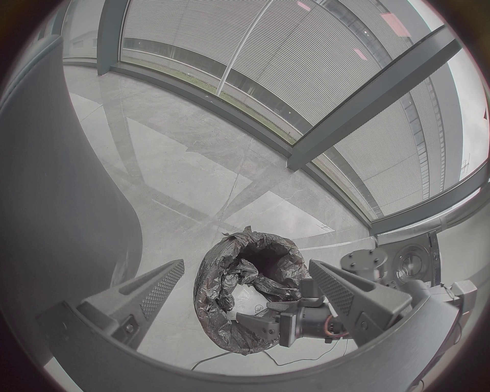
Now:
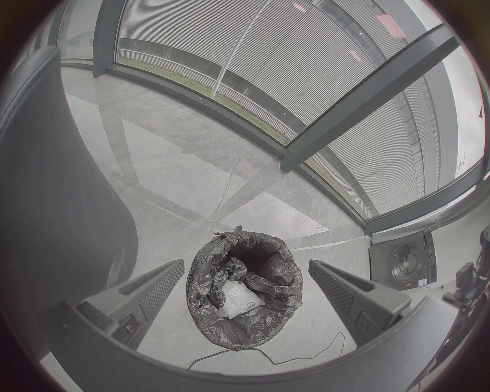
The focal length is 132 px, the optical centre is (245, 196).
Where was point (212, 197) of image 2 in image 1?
[219, 196]
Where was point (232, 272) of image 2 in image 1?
[243, 275]
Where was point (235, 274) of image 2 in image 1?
[247, 278]
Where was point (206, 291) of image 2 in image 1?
[215, 295]
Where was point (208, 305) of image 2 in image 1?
[216, 308]
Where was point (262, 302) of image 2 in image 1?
[270, 305]
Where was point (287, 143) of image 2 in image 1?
[294, 142]
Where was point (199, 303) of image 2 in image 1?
[207, 307]
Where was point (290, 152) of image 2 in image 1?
[297, 151]
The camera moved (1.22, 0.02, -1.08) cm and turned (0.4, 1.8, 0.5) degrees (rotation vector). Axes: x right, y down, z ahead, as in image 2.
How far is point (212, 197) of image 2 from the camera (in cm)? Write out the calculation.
In image 1: (219, 196)
Lens distortion: small
With the camera's turn undone = (219, 196) rotated by (-0.4, -1.8, -0.5) degrees = (215, 197)
Parallax in x = 215 − 212 = 3 px, too small to triangulate
Estimated depth ≈ 50.4 cm
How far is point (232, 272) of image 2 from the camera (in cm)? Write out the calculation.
In image 1: (243, 275)
Lens distortion: too large to triangulate
Estimated depth ≈ 24.8 cm
